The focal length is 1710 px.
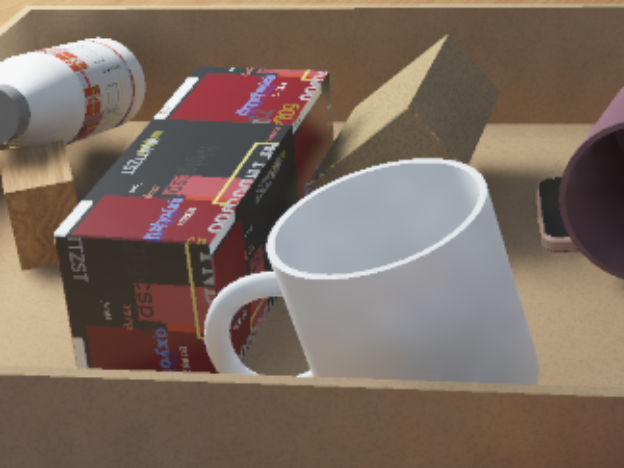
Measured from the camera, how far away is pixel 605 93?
3.174 ft

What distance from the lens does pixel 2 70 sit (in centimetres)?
92.5

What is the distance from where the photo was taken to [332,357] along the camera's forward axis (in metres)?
0.667

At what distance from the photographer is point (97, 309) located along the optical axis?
776 mm

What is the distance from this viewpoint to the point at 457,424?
0.619 metres

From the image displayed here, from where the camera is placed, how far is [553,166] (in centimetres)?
93.5

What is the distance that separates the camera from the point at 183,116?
2.845 feet

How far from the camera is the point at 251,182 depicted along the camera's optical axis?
794mm

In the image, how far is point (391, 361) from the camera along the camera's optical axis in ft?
2.148

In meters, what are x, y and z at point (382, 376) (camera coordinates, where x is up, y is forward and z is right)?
(-0.055, 0.659, 0.027)
